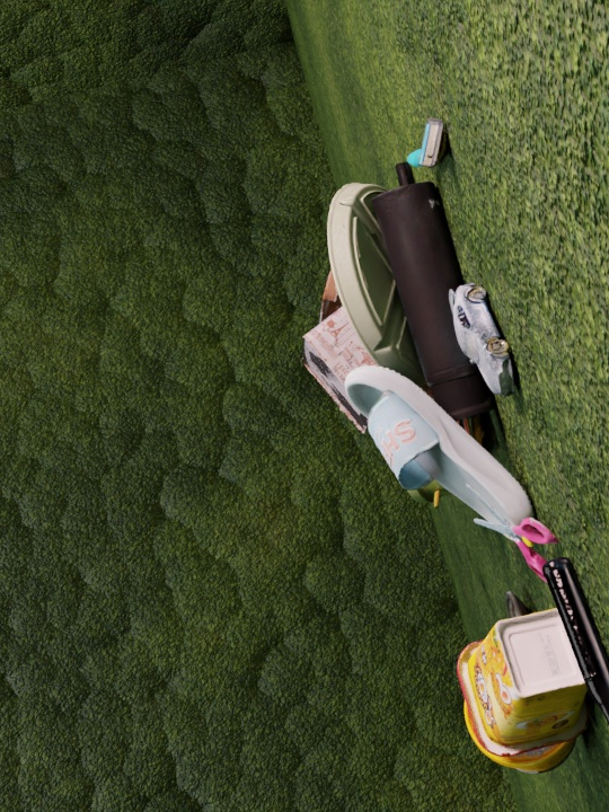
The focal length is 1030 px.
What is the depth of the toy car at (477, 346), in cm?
92.8
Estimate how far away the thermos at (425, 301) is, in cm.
108.1
